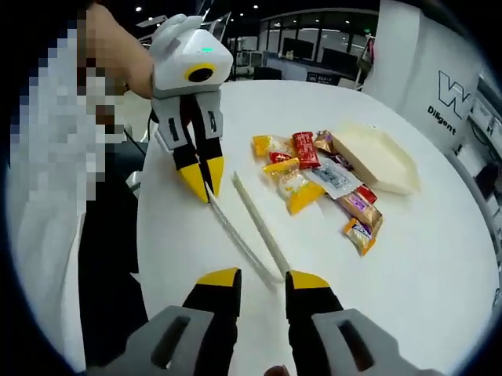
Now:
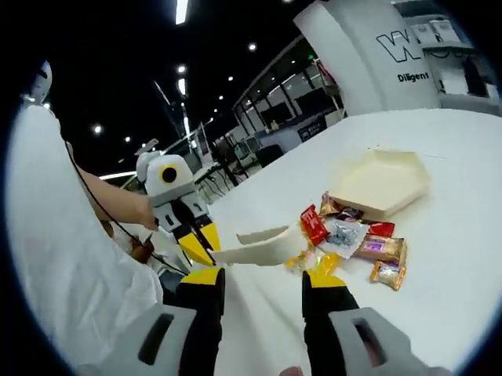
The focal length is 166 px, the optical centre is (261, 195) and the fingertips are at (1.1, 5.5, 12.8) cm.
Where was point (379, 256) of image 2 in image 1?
[357, 215]
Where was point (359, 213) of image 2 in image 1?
[350, 167]
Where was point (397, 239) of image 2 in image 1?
[377, 210]
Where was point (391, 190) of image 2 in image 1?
[383, 171]
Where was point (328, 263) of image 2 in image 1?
[311, 192]
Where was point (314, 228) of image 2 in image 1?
[306, 152]
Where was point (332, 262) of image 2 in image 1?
[316, 194]
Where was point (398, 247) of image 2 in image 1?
[376, 218]
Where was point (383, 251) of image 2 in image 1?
[364, 213]
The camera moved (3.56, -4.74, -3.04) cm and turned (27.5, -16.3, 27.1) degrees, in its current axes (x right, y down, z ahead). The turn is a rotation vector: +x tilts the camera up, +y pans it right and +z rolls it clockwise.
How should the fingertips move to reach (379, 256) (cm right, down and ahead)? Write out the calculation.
In image 1: (357, 215)
Lens distortion: too large to triangulate
Depth ≈ 15.3 cm
Right of the camera ≈ 14.2 cm
Down from the camera ≈ 7.4 cm
From the fingertips = (right, down, depth) - fingertips = (14.2, 7.4, 15.3) - (1.1, 5.5, 12.8) = (13.1, 1.9, 2.5) cm
If I closed now, would that point be between the fingertips? no
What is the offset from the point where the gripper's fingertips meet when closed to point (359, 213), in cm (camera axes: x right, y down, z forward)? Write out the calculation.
In image 1: (350, 167)
Lens distortion: too large to triangulate
Depth ≈ 23.9 cm
Right of the camera ≈ 16.3 cm
Down from the camera ≈ 3.0 cm
From the fingertips = (right, down, depth) - fingertips = (16.3, 3.0, 23.9) - (1.1, 5.5, 12.8) = (15.2, -2.5, 11.1) cm
If I closed now, would that point be between the fingertips? no
